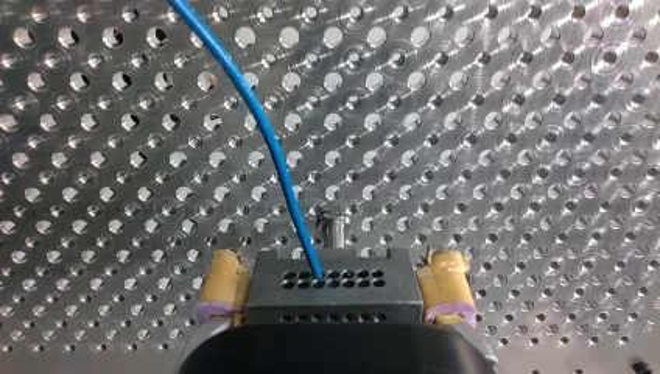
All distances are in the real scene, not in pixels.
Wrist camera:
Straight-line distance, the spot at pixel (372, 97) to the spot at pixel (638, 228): 174 mm.
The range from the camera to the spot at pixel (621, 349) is 315 mm.
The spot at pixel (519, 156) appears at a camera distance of 248 mm.
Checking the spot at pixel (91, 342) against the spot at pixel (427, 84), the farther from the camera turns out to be the spot at pixel (91, 342).
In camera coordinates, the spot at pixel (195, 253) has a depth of 274 mm.
